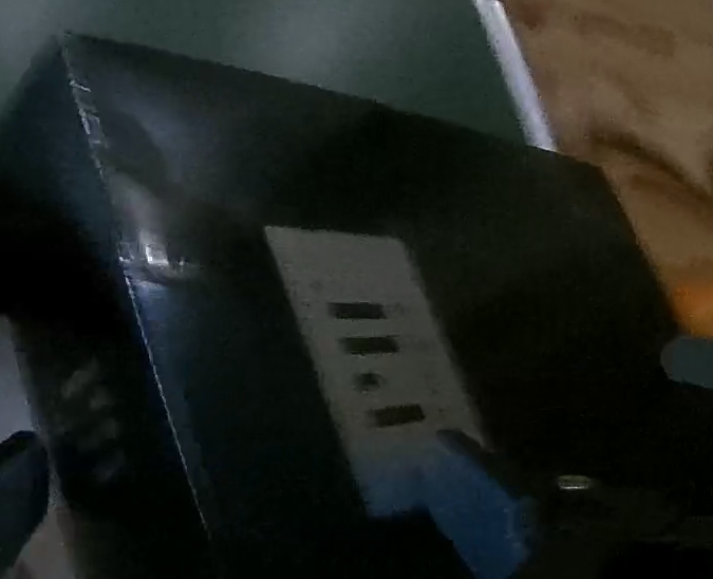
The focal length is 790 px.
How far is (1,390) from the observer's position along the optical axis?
212 millimetres

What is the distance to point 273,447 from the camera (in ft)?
0.482

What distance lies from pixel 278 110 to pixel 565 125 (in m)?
0.307

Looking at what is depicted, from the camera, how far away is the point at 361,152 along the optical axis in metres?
0.205

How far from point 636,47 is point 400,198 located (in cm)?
44.8

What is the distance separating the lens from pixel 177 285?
0.500 feet

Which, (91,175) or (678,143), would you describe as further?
(678,143)

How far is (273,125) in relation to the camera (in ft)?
0.625

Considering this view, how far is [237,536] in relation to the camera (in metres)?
0.134

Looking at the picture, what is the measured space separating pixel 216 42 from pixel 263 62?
22mm

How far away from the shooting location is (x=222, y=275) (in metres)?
0.159

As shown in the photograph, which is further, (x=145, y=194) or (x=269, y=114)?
(x=269, y=114)

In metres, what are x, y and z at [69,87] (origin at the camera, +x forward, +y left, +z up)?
(0.163, 0.063, 0.045)

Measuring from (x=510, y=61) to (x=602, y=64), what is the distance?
0.450 feet

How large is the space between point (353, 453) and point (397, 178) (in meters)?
0.083

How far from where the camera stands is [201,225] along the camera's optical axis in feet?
0.534

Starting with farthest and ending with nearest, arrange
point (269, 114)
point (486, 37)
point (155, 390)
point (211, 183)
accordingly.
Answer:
point (486, 37)
point (269, 114)
point (211, 183)
point (155, 390)

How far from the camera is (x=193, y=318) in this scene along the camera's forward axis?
0.496 ft

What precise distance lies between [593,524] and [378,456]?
0.071 meters

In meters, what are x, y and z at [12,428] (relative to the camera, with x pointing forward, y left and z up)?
(0.210, 0.098, -0.041)

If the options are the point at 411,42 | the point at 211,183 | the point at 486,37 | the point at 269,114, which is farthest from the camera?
the point at 486,37

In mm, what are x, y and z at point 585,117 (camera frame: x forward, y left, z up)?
(476, -146, 105)

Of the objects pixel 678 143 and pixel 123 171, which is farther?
pixel 678 143
